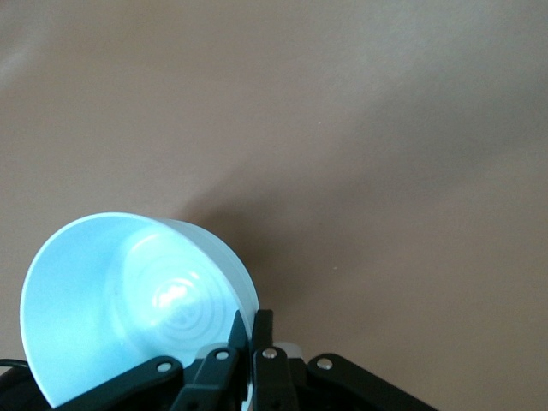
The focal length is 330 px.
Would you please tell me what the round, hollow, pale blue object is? A light blue cup
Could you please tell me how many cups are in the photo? There is one cup in the photo.
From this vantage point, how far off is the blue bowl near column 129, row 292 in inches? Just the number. 7.8
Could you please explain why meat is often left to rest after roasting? Resting helps the meat keep more of its juices when it is sliced.
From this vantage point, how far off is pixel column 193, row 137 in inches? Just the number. 15.6
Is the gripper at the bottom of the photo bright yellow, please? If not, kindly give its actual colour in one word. Black
